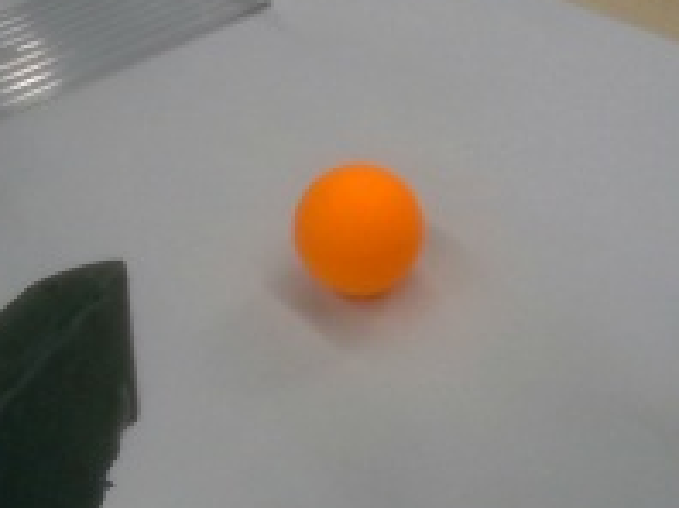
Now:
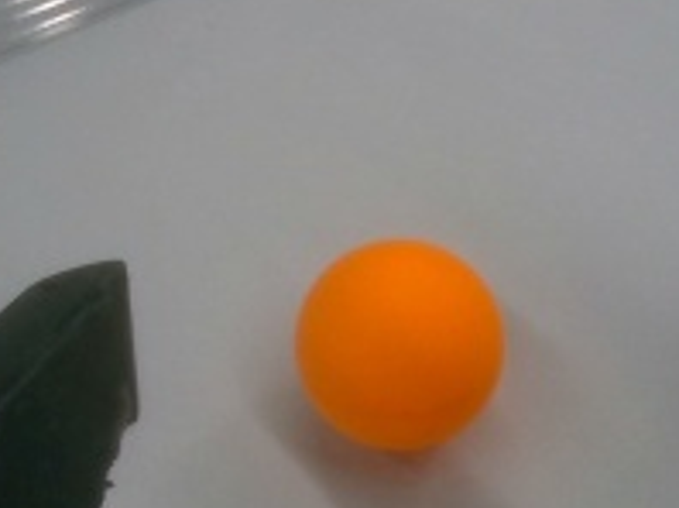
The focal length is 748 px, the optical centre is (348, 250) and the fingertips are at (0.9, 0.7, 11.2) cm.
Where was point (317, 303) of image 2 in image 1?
[306, 202]
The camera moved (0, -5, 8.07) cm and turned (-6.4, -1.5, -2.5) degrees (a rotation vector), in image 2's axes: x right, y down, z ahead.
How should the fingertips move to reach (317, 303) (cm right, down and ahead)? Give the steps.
In image 1: (306, 202)
Lens distortion: small
Without the rotation = (306, 202) rotated by (6.4, 1.5, 2.5) degrees = (329, 116)
Shift in y = 116 − 303 = -187 px
Pixels from centre = 116 − 250 = -134 px
Depth = (focal length × move down − pixels from centre × move ahead) ÷ shift = (748 × (-5) − (-134) × 8.07) ÷ (-187) = (-3740 − (-1081.38)) ÷ (-187) = -2658.62 ÷ (-187) = 14.2 cm
Right of the camera = (x − centre x) × depth ÷ focal length = (317 − 348) × 14.2 ÷ 748 = -0.6 cm
Down from the camera = (y − centre y) × depth ÷ focal length = (303 − 250) × 14.2 ÷ 748 = 1.0 cm
Offset = (right, down, depth) − fingertips = (-0.6, 1.0, 14.2) − (0.9, 0.7, 11.2) = (-1.5, 0.3, 3.0) cm
Between the fingers? no
